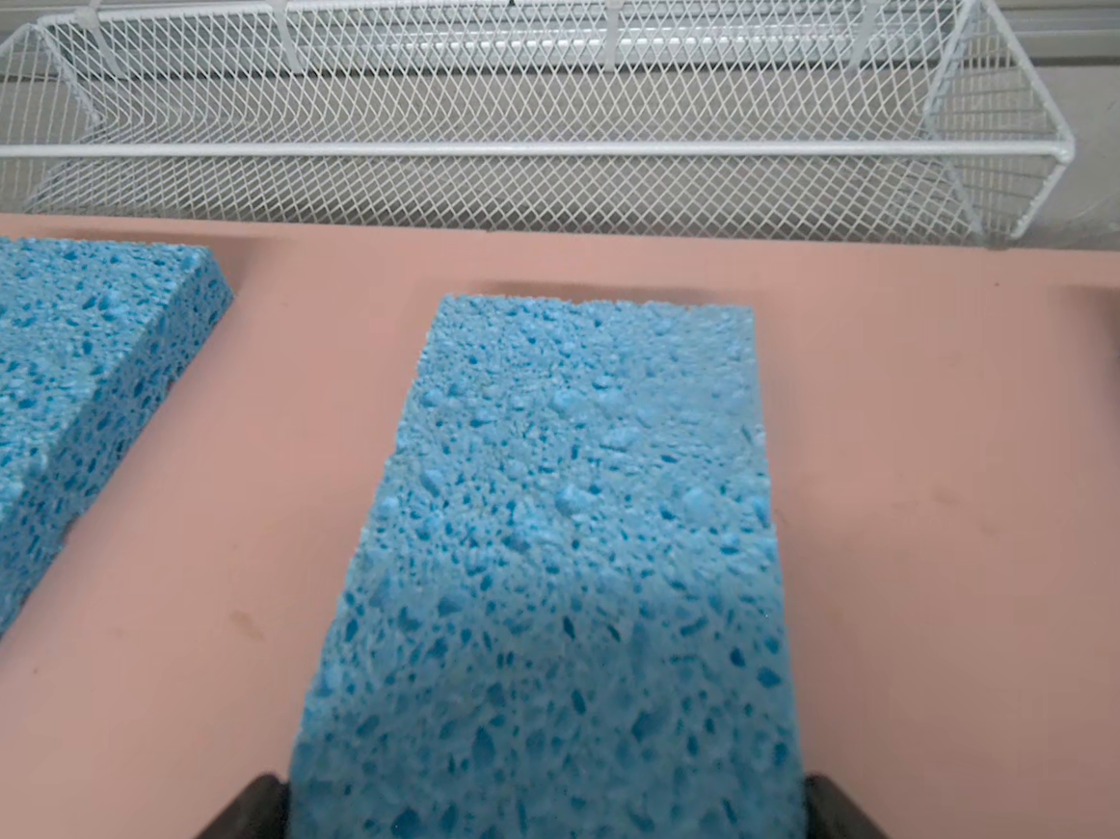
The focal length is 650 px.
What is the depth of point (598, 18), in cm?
28.8
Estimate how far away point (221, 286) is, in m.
0.18
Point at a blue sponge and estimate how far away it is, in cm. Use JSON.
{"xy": [549, 768], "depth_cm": 8.3}
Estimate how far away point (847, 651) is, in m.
0.12
